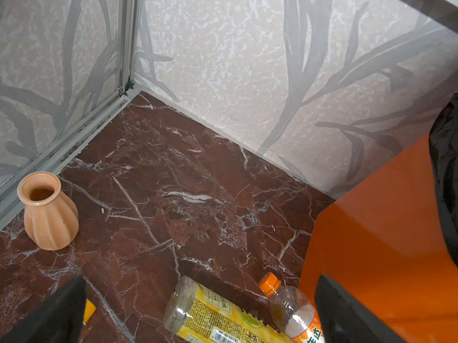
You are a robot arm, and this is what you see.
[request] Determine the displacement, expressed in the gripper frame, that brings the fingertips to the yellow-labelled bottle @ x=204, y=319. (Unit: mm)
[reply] Right: 8 mm / down: 206 mm / forward: 112 mm
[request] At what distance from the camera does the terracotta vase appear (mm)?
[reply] Approximately 258 mm
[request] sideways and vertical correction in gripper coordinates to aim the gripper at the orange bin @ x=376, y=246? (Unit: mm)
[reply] Right: 233 mm / down: 142 mm
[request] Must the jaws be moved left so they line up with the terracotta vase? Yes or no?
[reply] Yes
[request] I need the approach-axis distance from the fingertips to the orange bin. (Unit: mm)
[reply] Approximately 157 mm
